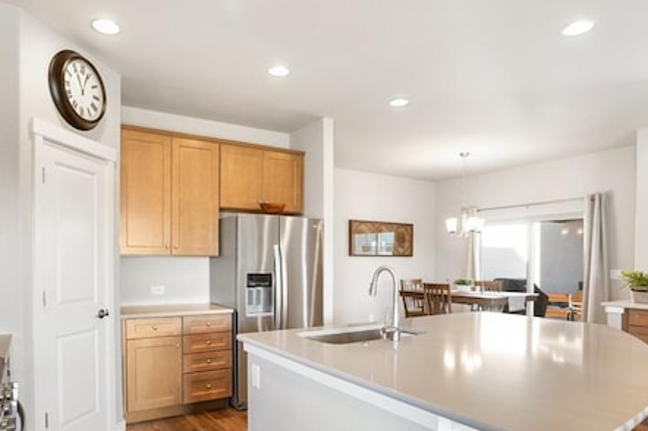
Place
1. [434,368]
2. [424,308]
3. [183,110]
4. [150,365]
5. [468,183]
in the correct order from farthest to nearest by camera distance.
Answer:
[468,183] → [424,308] → [183,110] → [150,365] → [434,368]

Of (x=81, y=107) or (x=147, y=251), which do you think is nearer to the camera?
(x=81, y=107)

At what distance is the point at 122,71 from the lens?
10.6 feet

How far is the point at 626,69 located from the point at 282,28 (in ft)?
8.27

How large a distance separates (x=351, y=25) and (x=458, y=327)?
6.30 feet

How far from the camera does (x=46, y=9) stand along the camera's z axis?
8.05 feet

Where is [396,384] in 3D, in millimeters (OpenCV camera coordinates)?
(237, 560, 1389)

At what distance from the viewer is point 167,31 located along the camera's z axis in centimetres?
270

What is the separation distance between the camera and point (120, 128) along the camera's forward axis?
139 inches

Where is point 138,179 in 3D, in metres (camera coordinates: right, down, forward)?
(-1.60, -0.30, 3.66)

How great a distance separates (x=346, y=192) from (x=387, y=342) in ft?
15.5

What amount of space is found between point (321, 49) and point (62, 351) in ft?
8.47

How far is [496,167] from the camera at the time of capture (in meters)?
6.71

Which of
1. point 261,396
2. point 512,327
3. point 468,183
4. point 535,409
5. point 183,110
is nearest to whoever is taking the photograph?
point 535,409

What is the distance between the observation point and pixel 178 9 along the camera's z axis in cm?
247

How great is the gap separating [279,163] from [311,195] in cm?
47

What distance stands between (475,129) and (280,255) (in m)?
2.54

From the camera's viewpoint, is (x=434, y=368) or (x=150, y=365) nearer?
(x=434, y=368)

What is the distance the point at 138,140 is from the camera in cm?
369

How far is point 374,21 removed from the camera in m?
2.63

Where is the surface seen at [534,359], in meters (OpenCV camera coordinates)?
(0.87, 0.60, 1.78)

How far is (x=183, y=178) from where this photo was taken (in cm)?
390

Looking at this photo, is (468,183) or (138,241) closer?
(138,241)
